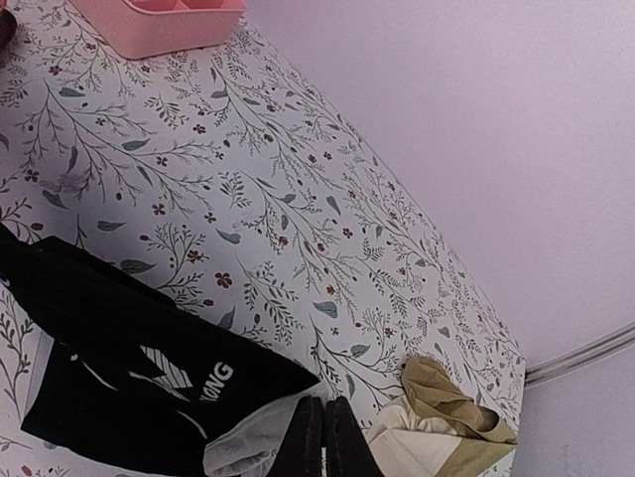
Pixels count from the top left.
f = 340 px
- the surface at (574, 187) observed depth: 0.46 m
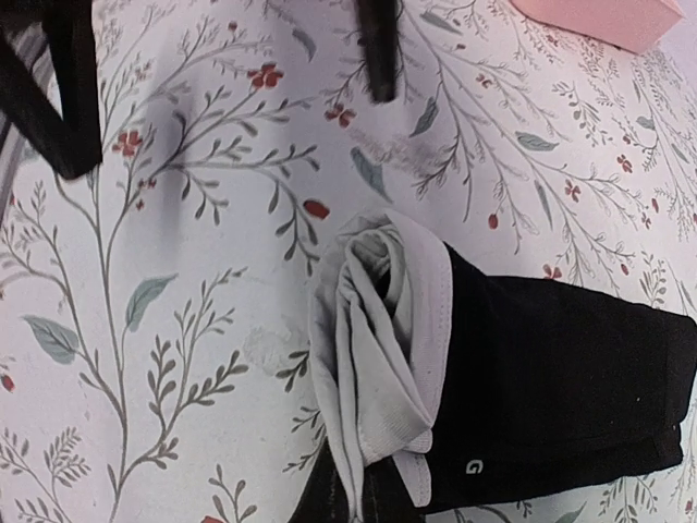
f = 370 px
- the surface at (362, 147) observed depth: 0.17 m
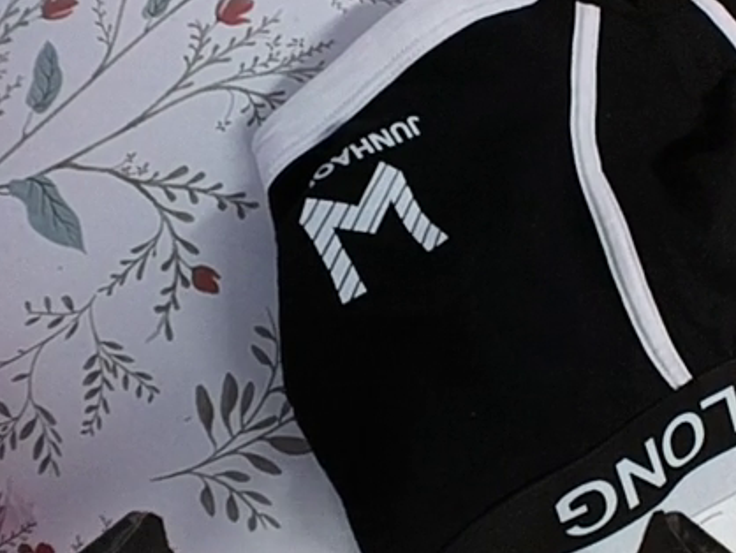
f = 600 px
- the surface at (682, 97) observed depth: 0.20 m
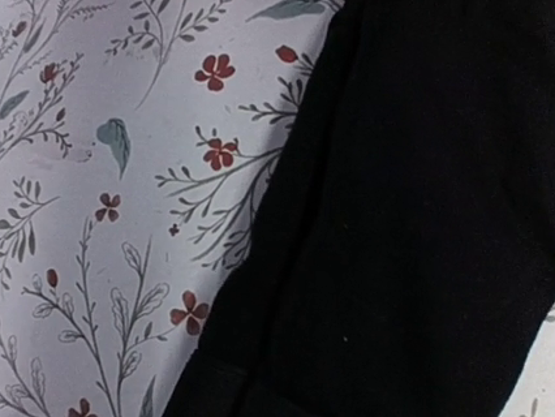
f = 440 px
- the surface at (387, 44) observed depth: 0.14 m
